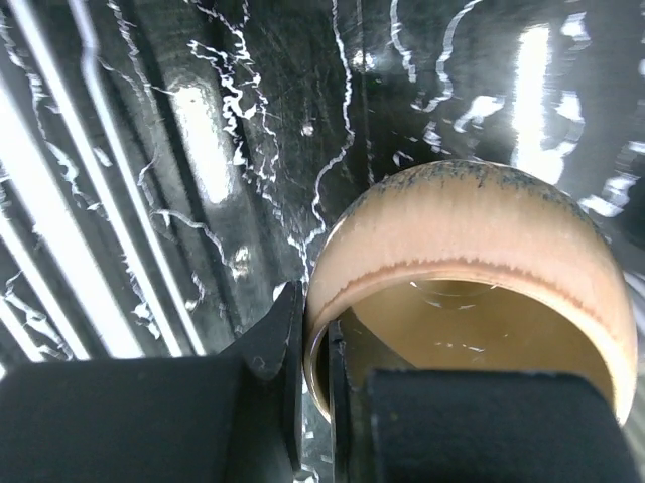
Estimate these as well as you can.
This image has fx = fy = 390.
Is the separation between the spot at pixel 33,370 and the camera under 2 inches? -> yes
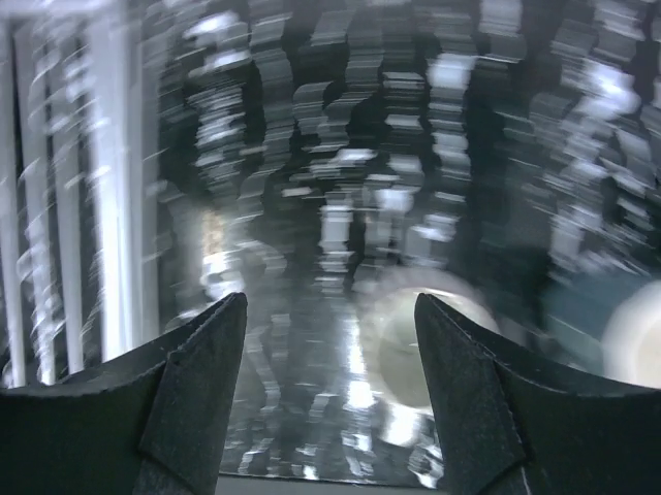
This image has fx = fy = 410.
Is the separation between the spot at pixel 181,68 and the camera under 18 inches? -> yes
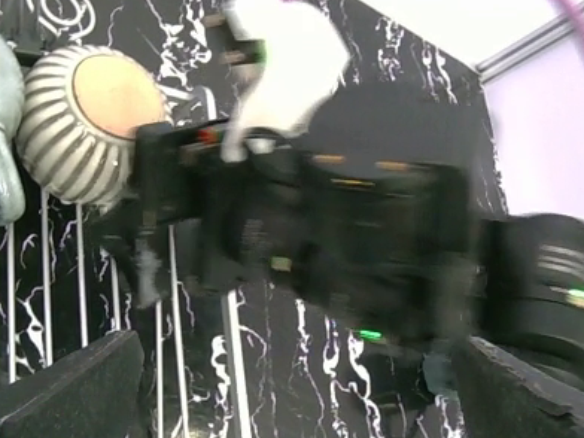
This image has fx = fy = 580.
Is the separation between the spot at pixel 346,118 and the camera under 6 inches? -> no
